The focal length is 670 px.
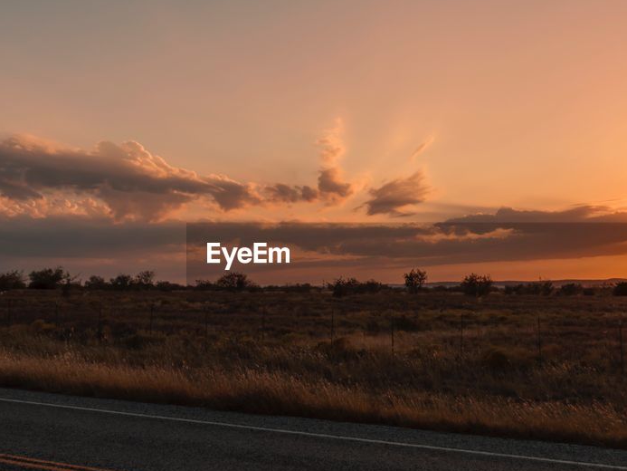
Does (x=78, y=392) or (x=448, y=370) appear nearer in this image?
(x=78, y=392)

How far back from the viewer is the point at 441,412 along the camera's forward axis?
12599mm

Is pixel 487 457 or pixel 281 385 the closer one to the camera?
pixel 487 457

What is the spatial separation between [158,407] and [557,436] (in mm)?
7691

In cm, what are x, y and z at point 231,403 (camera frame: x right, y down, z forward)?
(-166, 344, 1377)

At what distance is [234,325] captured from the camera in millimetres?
39883

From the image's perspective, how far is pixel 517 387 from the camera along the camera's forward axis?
1821cm

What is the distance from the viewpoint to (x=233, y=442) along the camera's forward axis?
1030cm

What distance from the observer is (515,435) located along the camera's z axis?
11.3m

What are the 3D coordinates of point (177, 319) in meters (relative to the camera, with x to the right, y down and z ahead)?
(-9.06, 5.67, 45.80)

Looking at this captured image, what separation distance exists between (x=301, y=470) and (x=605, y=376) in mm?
14053

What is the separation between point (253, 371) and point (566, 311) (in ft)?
140

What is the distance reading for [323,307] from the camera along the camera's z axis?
198 feet

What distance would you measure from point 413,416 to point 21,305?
5149cm

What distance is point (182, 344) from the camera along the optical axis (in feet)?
88.2

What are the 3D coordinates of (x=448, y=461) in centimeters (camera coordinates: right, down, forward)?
(190, 318, 924)

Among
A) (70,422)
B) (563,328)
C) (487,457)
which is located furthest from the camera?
(563,328)

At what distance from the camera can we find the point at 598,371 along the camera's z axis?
20.7 metres

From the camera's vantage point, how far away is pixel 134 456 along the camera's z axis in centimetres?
932

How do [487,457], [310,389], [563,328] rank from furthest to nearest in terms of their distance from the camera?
[563,328], [310,389], [487,457]

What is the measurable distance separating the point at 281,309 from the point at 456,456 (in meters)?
48.2

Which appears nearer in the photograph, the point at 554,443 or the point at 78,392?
the point at 554,443

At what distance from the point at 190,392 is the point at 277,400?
2078mm
